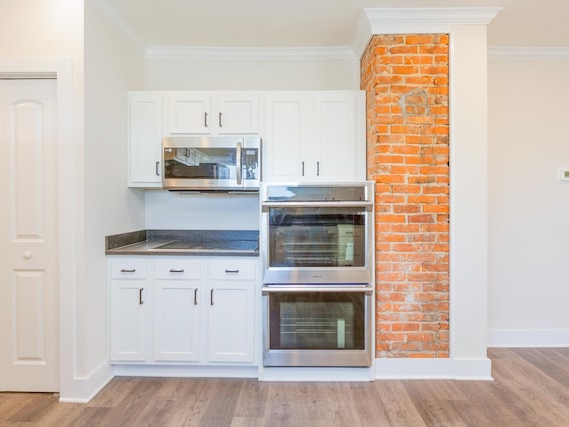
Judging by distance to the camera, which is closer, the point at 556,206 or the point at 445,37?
the point at 445,37

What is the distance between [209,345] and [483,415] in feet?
6.17

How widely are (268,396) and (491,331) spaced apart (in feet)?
7.23

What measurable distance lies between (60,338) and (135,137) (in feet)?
5.28

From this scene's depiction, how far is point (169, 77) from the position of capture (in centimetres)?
329

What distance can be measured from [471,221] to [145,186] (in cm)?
263

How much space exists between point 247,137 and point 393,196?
48.9 inches

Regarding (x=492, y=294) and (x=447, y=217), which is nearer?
(x=447, y=217)

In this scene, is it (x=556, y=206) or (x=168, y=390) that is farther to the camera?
(x=556, y=206)

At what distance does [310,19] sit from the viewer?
2714 millimetres

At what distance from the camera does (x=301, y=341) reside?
2.57 metres

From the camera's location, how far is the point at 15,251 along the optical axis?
236 cm

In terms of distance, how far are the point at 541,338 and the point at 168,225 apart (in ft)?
12.0

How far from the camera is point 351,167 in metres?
2.87

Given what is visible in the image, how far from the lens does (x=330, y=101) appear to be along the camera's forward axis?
287 centimetres

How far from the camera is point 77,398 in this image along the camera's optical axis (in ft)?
7.54

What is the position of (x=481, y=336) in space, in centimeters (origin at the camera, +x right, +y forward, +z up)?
(148, 256, -92)

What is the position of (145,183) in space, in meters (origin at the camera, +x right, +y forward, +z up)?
(-1.18, 2.94, 0.26)

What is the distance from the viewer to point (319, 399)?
7.62ft

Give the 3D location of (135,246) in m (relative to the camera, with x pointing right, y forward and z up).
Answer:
(-1.22, 2.84, -0.27)

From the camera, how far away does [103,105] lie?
2545mm
